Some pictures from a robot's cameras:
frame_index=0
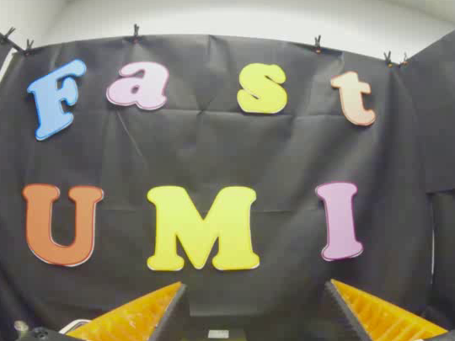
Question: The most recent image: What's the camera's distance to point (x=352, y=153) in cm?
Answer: 90.8 cm

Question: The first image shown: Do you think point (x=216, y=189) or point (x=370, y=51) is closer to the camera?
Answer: point (x=216, y=189)

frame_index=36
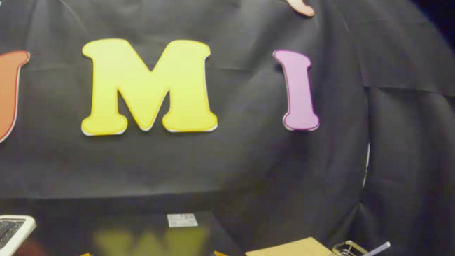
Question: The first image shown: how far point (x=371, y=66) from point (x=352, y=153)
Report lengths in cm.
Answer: 53.1 cm

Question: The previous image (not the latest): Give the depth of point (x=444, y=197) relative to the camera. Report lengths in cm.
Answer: 75.4 cm

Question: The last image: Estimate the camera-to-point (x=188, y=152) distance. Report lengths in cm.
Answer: 55.0 cm

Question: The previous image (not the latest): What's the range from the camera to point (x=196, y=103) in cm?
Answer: 92.6 cm

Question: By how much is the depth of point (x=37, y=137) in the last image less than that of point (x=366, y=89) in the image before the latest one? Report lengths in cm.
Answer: 59.1 cm

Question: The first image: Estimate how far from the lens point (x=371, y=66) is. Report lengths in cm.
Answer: 102.4 cm

